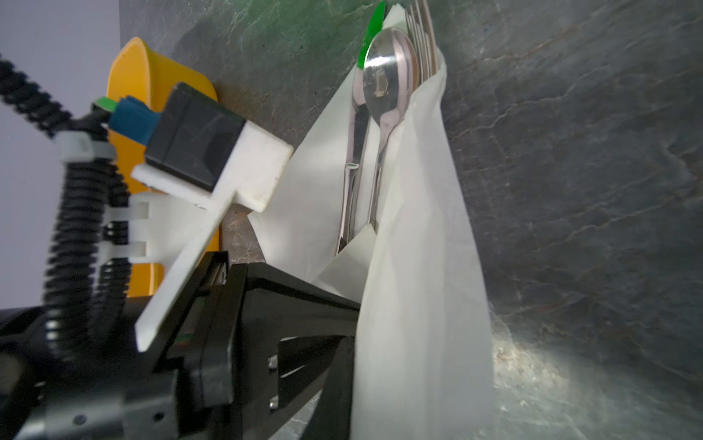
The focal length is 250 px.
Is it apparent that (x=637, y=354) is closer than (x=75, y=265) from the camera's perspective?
No

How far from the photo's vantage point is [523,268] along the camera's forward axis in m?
0.11

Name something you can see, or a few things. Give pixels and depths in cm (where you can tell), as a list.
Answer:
- paper napkin (418, 228)
- utensils (383, 123): 14.5 cm

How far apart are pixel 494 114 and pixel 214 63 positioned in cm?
29.4

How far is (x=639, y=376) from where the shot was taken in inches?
3.67

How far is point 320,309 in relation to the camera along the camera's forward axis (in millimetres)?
125

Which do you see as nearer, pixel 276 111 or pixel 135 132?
pixel 135 132

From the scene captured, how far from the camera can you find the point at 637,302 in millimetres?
93

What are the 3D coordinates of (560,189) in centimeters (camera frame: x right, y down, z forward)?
(8.8, -0.9, 10.5)

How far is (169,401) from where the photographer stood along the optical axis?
73 millimetres

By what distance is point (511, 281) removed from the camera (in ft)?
0.38

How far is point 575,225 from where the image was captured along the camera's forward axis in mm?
103

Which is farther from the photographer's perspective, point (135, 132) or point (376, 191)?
point (376, 191)

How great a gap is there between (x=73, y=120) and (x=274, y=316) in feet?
0.31

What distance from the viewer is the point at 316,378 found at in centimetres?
13.0

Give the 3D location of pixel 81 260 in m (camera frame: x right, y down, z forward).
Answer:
(-0.082, 0.014, 0.074)

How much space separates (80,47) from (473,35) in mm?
728

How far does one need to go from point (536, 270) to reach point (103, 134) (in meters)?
0.18
